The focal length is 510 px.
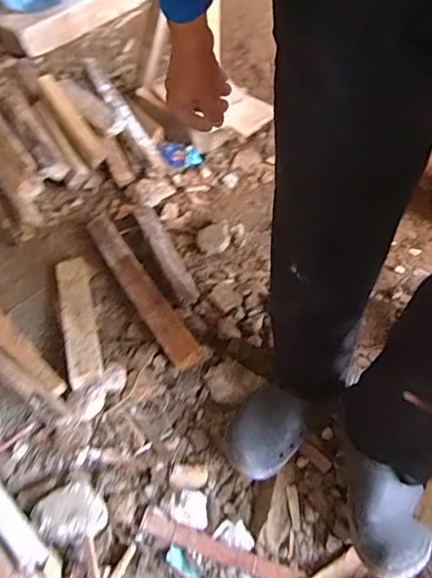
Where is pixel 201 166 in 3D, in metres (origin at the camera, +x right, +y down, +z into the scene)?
(-0.036, -0.311, 1.311)

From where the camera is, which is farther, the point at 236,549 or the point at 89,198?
the point at 89,198

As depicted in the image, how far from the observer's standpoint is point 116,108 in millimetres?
1336

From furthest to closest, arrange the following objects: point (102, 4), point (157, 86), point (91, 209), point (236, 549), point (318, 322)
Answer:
point (102, 4)
point (157, 86)
point (91, 209)
point (236, 549)
point (318, 322)

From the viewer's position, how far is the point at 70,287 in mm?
1059

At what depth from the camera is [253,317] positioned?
3.354 ft

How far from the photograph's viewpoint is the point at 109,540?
0.80 meters

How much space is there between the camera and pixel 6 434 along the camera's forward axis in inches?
36.44

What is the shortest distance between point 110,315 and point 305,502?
52.2 cm

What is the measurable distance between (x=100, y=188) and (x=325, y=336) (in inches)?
30.98

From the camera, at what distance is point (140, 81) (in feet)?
4.42

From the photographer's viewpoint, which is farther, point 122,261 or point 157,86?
point 157,86

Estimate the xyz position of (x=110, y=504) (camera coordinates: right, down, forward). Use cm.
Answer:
(-17.1, 34.7, 83.2)

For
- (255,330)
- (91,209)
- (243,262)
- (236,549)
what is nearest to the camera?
(236,549)

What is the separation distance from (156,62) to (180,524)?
1.08 metres

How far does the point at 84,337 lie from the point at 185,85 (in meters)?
0.55

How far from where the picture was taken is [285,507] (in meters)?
0.81

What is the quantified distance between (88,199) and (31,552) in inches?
31.81

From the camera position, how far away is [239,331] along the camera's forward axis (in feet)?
3.31

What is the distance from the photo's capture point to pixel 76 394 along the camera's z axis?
0.94 m

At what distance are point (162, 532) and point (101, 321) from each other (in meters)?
0.43

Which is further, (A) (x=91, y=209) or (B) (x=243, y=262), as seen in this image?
(A) (x=91, y=209)

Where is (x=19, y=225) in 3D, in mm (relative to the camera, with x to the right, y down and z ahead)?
(-442, -142, 1151)
